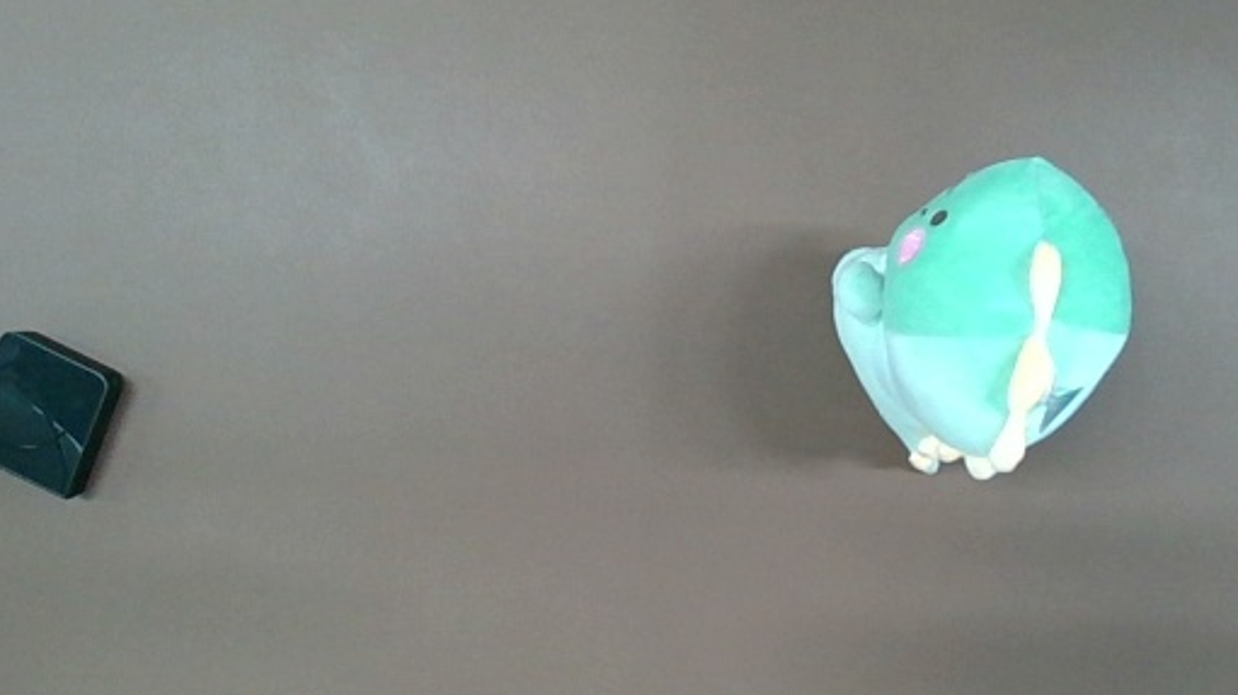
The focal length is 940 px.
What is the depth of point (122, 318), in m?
0.570
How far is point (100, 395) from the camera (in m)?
0.561
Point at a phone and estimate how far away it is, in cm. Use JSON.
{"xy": [42, 412], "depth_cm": 56.3}
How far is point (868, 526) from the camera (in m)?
0.568
